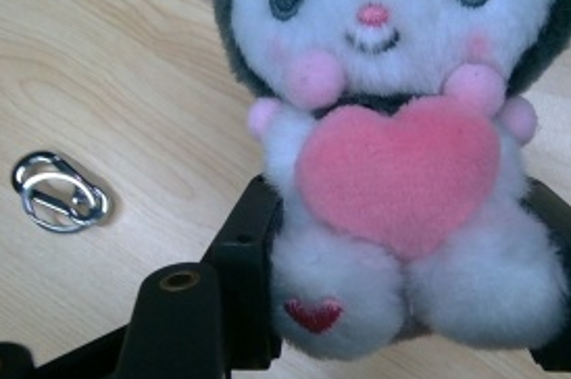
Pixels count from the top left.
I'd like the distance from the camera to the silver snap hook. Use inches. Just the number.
8

